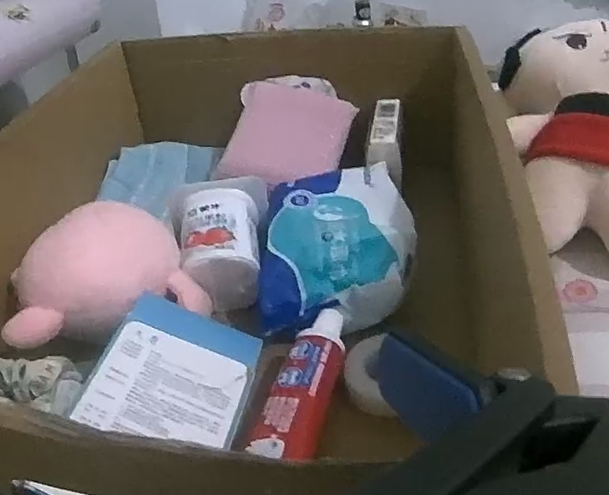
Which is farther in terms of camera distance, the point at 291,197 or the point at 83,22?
the point at 83,22

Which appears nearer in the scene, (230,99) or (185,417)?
(185,417)

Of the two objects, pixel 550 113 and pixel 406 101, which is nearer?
pixel 550 113

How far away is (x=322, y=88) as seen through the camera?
477 mm

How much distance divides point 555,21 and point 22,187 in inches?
67.45

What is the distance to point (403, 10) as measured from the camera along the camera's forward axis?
1.742m

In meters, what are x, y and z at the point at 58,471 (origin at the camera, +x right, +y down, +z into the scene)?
(-0.074, 0.072, 0.180)

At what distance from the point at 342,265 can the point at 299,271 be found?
0.023 meters

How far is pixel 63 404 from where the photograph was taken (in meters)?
0.264

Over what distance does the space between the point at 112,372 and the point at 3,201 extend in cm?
13.2

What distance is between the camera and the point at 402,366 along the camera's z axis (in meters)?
0.130

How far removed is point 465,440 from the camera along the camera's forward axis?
0.083 metres

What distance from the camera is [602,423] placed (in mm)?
86

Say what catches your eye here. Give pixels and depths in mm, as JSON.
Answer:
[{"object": "brown cardboard box", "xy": [515, 205], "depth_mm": 235}]

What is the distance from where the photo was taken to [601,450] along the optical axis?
0.258ft

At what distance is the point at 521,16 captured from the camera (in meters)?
1.683

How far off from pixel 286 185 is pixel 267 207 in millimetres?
21

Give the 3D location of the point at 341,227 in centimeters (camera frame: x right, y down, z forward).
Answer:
(2.0, -1.1, 34.8)
